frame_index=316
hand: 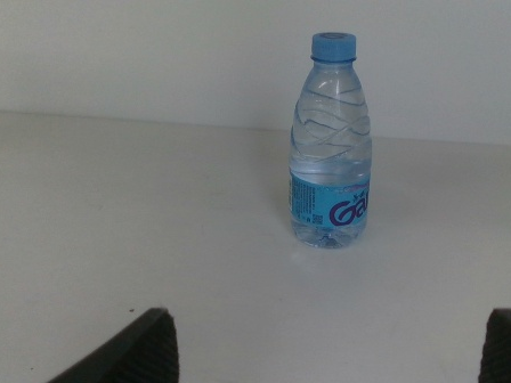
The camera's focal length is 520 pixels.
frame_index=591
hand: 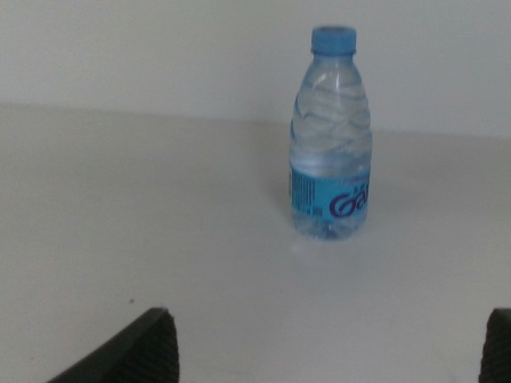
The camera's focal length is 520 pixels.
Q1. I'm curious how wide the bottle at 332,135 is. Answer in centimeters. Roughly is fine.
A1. 6

